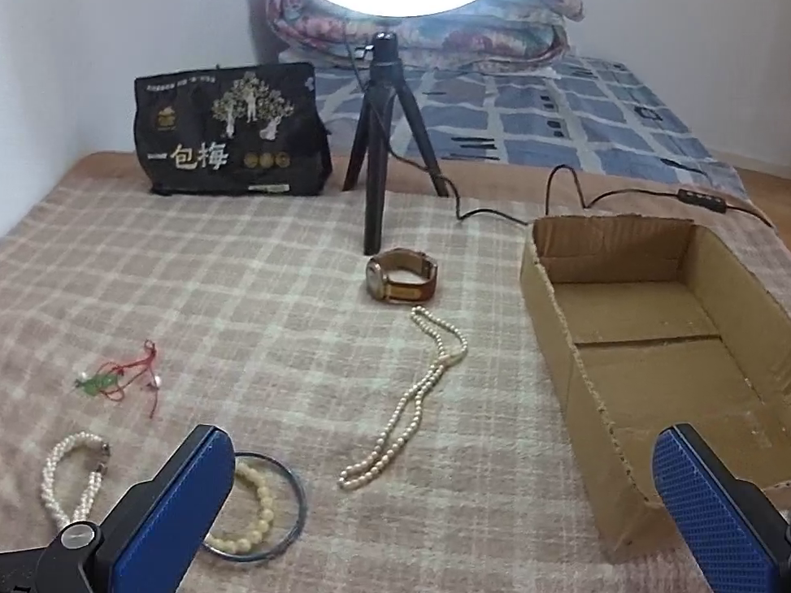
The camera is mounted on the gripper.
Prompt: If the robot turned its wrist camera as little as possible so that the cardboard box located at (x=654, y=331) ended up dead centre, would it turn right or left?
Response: right

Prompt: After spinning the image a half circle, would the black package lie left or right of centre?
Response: right

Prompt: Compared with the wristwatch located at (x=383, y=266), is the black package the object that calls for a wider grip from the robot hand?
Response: yes

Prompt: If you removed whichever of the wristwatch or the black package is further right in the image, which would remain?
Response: the black package

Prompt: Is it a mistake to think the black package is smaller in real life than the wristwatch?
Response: yes

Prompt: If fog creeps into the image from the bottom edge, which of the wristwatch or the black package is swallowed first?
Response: the wristwatch

